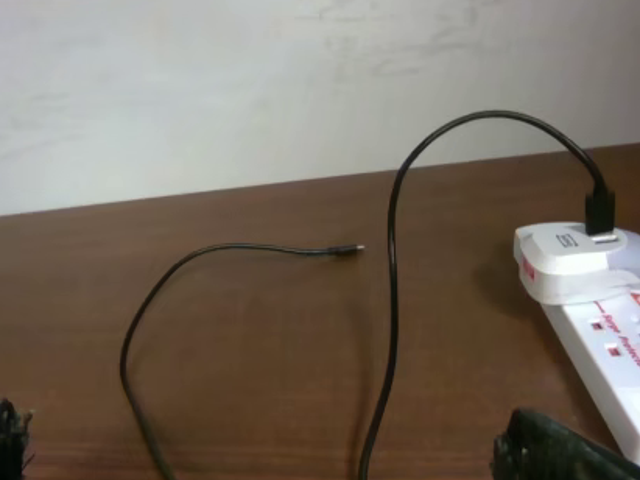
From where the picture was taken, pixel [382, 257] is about 0.455 m away.
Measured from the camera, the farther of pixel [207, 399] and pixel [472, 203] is pixel [472, 203].
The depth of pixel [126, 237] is 0.551 m.
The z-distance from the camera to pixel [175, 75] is 0.563 m.
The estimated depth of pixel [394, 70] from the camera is 0.564 m.
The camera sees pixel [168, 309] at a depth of 0.422 m.
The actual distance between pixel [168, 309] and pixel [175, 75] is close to 0.287 m.
